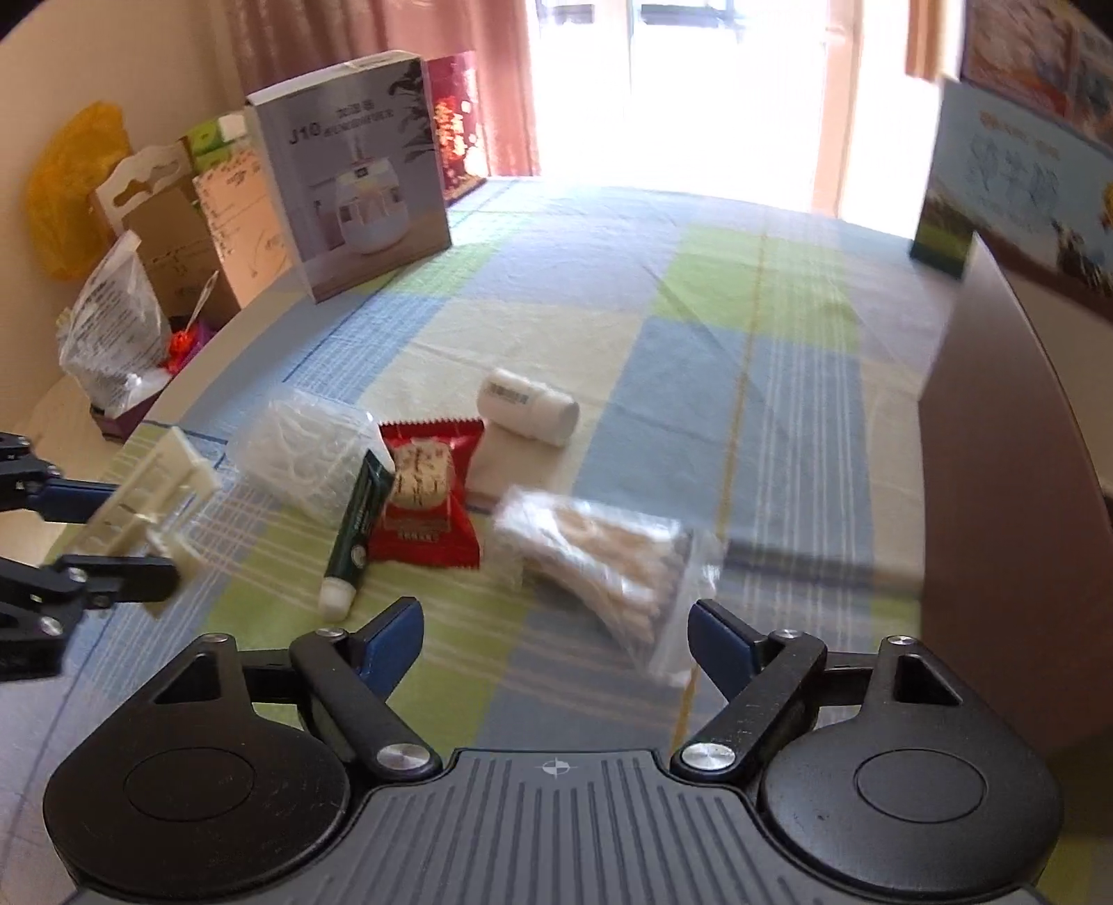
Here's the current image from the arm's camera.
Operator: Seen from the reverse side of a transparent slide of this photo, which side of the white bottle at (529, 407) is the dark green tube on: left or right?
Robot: right
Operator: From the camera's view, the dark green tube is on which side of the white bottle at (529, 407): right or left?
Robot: left
